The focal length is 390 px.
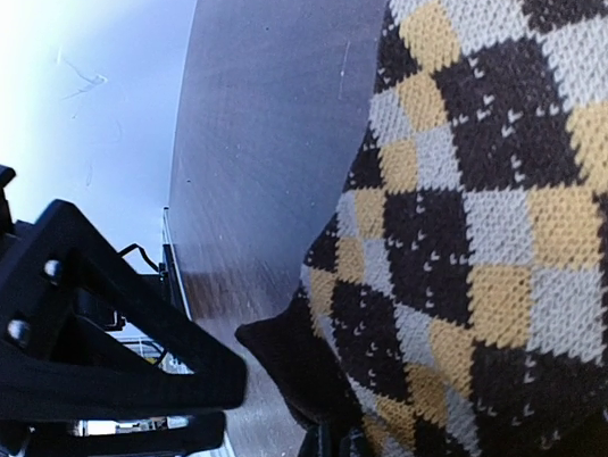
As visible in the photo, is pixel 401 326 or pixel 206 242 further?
pixel 206 242

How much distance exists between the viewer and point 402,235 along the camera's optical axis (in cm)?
7.5

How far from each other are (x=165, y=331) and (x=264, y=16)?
0.16m

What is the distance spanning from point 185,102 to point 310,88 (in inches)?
14.53

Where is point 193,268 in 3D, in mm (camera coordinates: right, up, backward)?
(-103, -37, -351)

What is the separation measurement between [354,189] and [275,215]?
0.227ft

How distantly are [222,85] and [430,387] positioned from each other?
0.25 metres

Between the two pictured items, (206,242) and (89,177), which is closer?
(206,242)

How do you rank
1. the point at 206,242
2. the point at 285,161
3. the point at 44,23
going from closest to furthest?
the point at 285,161
the point at 206,242
the point at 44,23

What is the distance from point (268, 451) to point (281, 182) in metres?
0.13

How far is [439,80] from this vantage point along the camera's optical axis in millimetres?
63

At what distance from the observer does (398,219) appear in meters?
0.08

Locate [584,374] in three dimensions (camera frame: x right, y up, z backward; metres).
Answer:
(0.038, -0.020, -0.040)

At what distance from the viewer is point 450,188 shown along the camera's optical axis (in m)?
0.06

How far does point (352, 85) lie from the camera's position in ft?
0.34

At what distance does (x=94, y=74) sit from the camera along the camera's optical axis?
51.0 cm

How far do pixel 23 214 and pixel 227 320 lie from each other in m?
0.54

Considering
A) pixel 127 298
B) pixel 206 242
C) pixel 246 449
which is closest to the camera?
pixel 127 298

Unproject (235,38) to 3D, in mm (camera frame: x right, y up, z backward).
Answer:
(-47, 127, -235)

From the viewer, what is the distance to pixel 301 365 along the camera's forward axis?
0.11m

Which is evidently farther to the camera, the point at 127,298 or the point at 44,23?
the point at 44,23

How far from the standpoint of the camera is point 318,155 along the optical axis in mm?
124

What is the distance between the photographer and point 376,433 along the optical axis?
0.08 metres
